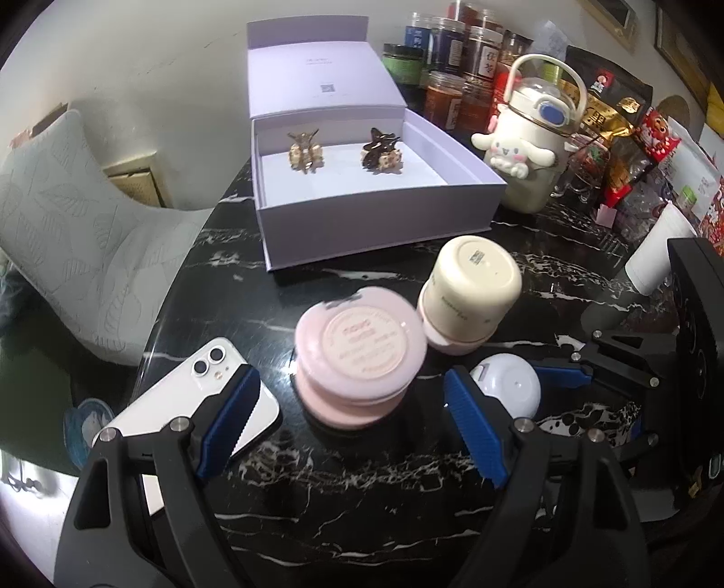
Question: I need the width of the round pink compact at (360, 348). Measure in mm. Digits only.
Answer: 59

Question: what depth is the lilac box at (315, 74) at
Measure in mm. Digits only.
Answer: 326

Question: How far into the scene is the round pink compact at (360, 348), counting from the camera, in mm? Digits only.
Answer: 110

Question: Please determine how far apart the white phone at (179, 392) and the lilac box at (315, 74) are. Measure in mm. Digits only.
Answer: 436

